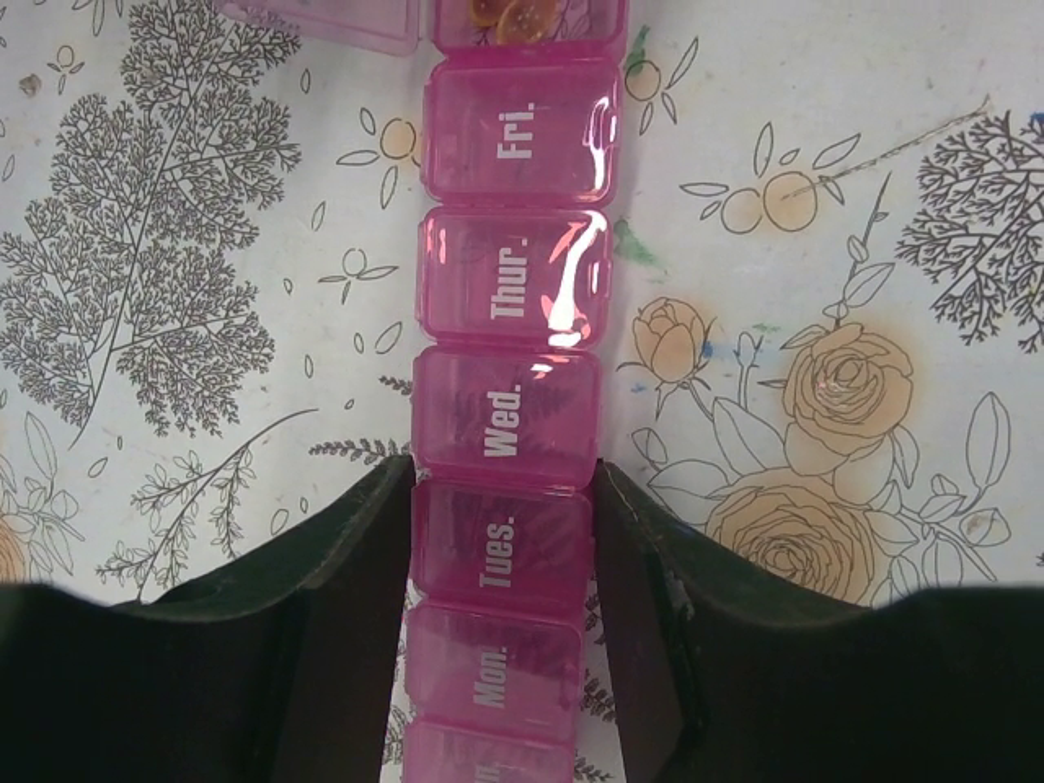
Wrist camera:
Operator: Tell me how far into the scene the pink pill organiser located at (506, 276) sits, measured from the camera.
Robot: About 0.128 metres
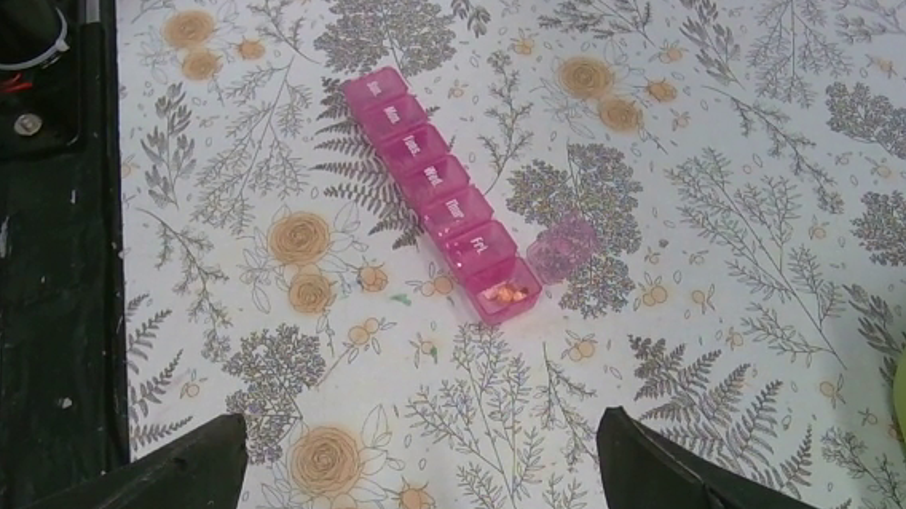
Operator: Tell me how far into the scene the pink pill organiser located at (476, 244) sits, measured from the camera.
Robot: About 0.372 metres
